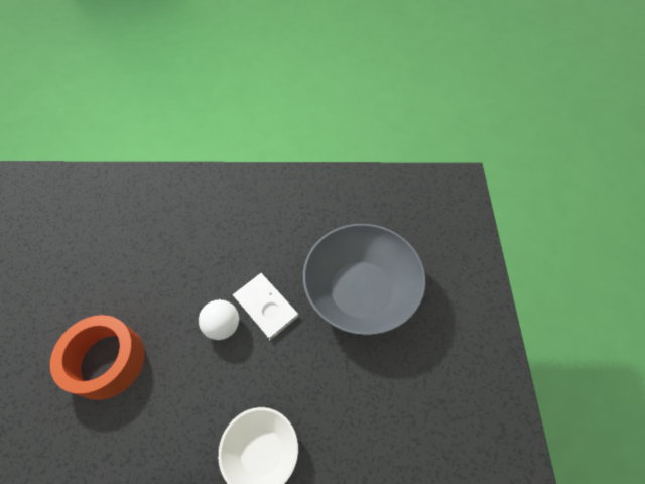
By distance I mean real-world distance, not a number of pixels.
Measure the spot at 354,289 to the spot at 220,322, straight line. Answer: 21 cm
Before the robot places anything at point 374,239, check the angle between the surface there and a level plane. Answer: 55°
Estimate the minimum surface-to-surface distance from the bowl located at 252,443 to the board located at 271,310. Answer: 10 cm
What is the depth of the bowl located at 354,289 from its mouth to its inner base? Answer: 5 cm
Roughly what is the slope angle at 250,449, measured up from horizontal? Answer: 0°
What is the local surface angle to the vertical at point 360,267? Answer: 89°
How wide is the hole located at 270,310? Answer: 3 cm
